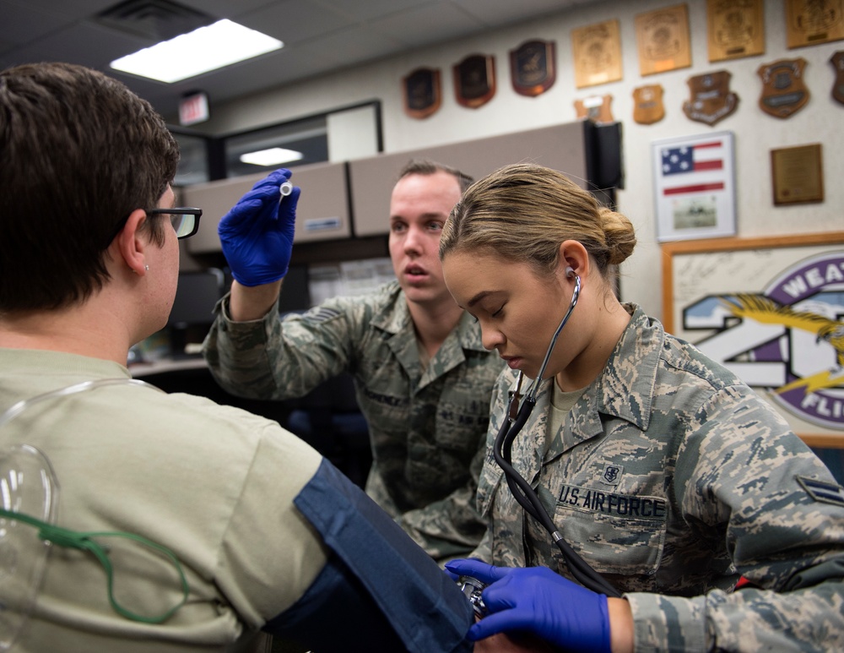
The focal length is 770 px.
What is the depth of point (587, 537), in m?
1.013
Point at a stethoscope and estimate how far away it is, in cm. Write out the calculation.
Location: (522, 483)
Edges: (565, 270), (578, 582)
Size in pixels = √((578 - 565)² + (582 - 270)²) = 312 px
True size ≈ 40.9 cm
Distance from the camera = focal length · true size / size in pixels = 770 · 40.9 / 312 = 100.9 cm
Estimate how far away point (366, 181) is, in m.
2.090
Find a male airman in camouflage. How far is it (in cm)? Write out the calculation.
Location: (380, 354)
Edges: (262, 182), (484, 526)
Size in pixels = √((484 - 262)² + (526 - 182)²) = 409 px
True size ≈ 77.2 cm
Distance from the camera = focal length · true size / size in pixels = 770 · 77.2 / 409 = 145.3 cm
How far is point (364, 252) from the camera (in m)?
2.284
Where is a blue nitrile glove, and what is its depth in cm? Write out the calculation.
Location: (260, 231)
Edges: (246, 285), (278, 169)
Size in pixels = √((278 - 246)² + (285 - 169)²) = 120 px
True size ≈ 20.7 cm
Distance from the camera = focal length · true size / size in pixels = 770 · 20.7 / 120 = 132.8 cm
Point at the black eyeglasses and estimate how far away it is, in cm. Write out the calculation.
Location: (181, 220)
Edges: (147, 209), (198, 225)
Size in pixels = √((198 - 147)² + (225 - 209)²) = 53 px
True size ≈ 6.9 cm
Distance from the camera = focal length · true size / size in pixels = 770 · 6.9 / 53 = 100.2 cm
